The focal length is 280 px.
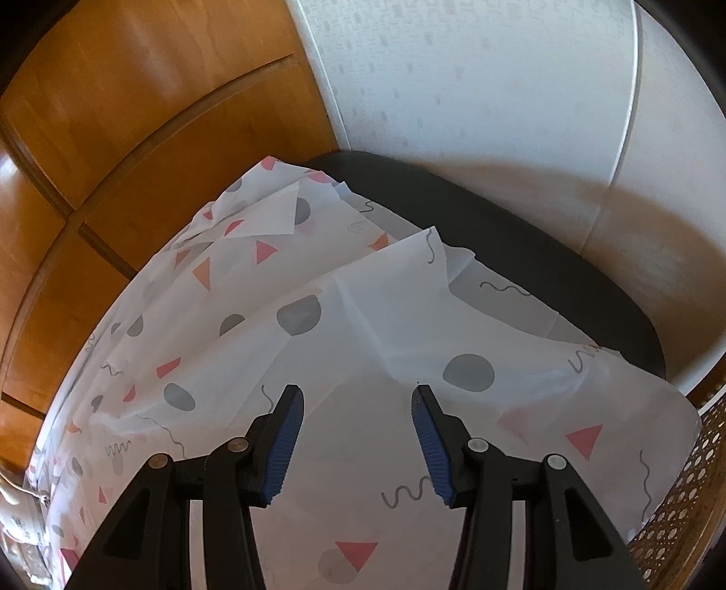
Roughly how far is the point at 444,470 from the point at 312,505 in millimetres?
136

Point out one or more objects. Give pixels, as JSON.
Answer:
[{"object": "wicker basket", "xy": [680, 498]}]

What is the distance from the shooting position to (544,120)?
0.516 ft

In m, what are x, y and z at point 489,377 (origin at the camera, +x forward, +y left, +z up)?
(0.149, -0.079, -0.036)

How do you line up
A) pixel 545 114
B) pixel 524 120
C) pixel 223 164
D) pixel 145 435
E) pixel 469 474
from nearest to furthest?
pixel 469 474 < pixel 545 114 < pixel 524 120 < pixel 145 435 < pixel 223 164

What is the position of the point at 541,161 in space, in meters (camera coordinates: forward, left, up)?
(0.192, -0.176, 0.148)

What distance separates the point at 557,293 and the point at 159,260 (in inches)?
18.36

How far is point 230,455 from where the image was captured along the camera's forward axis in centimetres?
6.9

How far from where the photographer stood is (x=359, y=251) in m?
0.26

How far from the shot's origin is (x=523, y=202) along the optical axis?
9.57 inches

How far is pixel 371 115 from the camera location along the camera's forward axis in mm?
317

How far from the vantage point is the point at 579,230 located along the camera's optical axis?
20.5 centimetres

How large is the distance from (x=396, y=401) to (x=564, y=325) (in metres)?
0.15

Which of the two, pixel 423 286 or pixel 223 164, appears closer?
pixel 423 286

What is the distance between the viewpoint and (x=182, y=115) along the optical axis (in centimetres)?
23.4

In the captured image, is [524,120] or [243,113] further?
[243,113]

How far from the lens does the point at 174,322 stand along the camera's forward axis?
256 millimetres

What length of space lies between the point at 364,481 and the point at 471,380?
9.6cm
